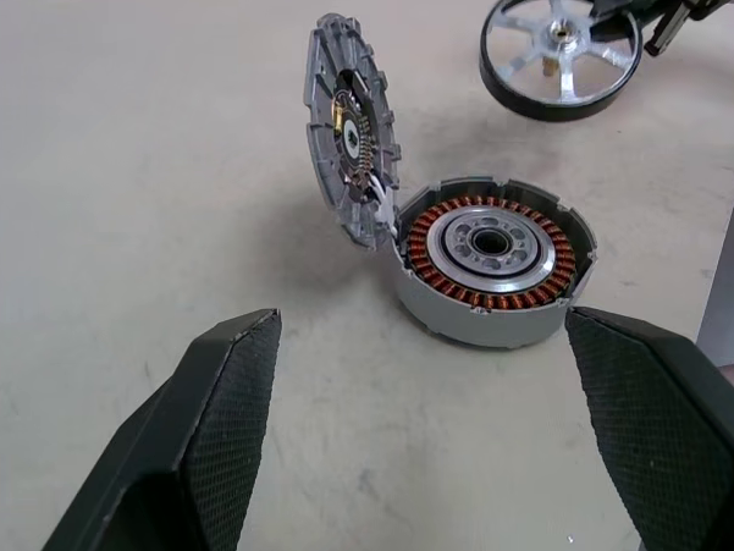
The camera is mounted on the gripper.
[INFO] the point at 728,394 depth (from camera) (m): 0.063
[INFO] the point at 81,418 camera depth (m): 0.176
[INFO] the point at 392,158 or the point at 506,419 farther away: point at 392,158
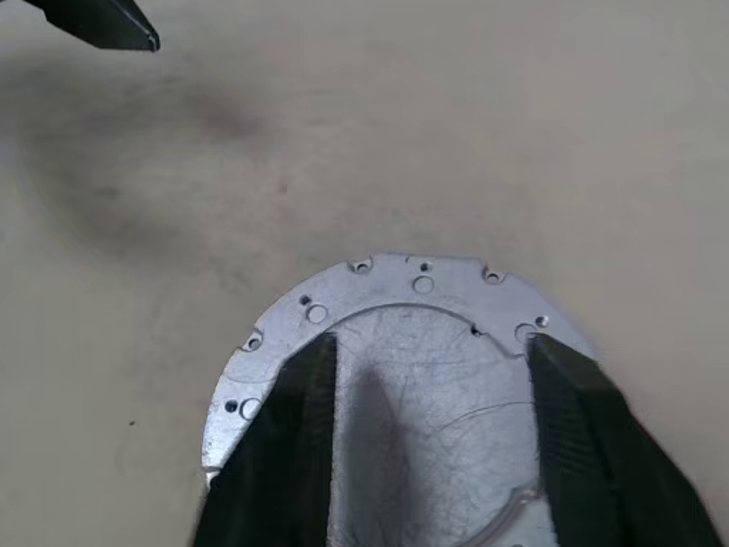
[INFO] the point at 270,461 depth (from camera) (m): 0.067
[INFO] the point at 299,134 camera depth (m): 0.203
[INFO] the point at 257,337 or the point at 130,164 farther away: point at 130,164
